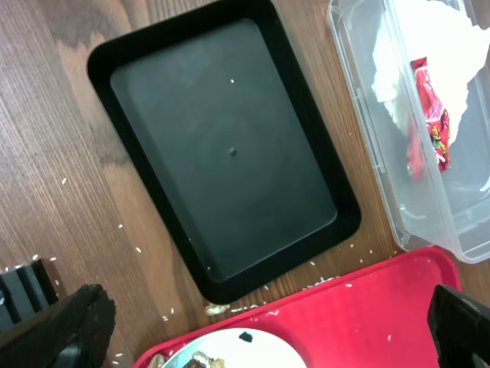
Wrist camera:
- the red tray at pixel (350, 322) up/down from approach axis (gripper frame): 254 mm down.
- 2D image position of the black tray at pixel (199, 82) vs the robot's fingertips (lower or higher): Higher.
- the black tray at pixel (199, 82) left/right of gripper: Left.
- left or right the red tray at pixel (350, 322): Right.
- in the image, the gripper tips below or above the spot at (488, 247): Below.
